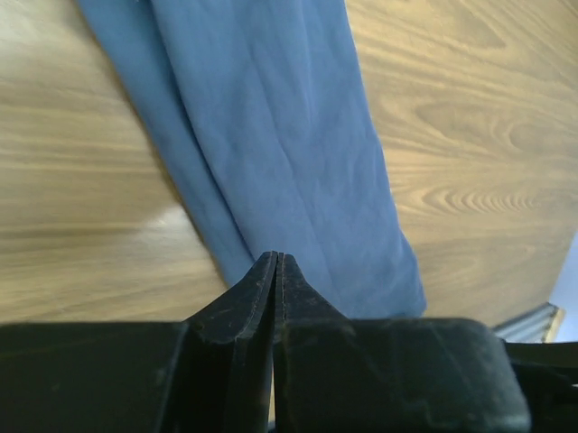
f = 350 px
(1) How far does the hand need to go straight ahead to be even with the blue fabric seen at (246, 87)?
Solution: 2.9 inches
(2) What lateral offset separates the blue fabric from the gripper's fingertips?
Solution: left 0.6 inches
